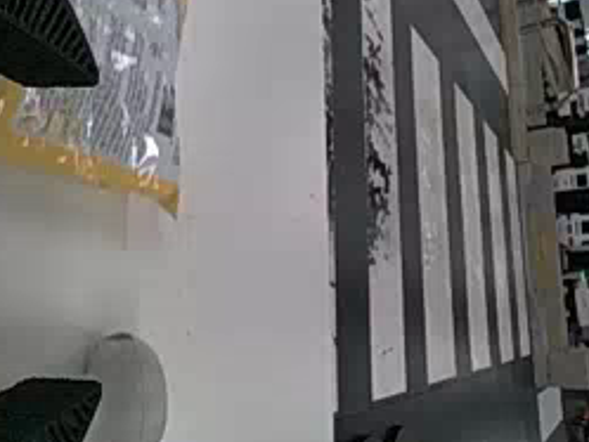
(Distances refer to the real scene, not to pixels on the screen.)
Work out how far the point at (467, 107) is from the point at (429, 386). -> 2.51 meters.
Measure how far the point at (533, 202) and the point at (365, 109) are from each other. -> 4.77 meters.
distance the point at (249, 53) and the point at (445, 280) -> 3.12 meters.
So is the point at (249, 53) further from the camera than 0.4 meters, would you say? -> Yes.
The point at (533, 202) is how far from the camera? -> 6.52 meters.
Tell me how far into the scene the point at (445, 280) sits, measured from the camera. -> 3.38 meters.
